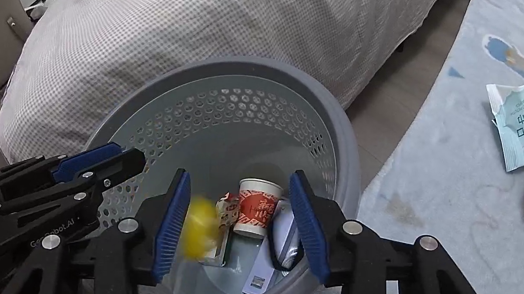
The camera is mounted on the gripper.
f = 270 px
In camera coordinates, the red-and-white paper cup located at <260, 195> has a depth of 0.379 m.
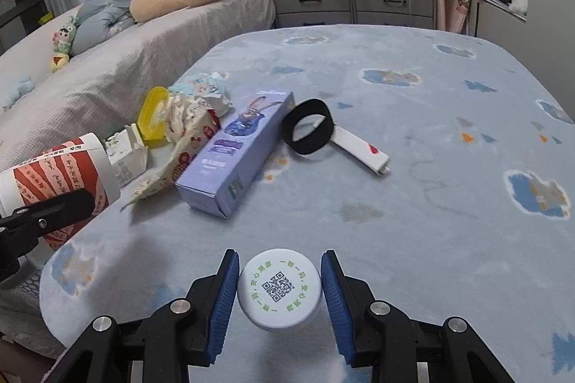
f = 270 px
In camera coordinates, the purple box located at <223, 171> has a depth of 0.205 m.
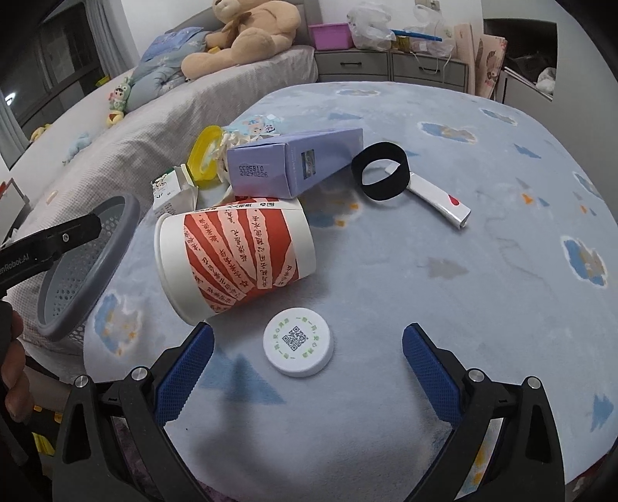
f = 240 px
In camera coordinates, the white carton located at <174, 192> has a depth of 0.208 m.
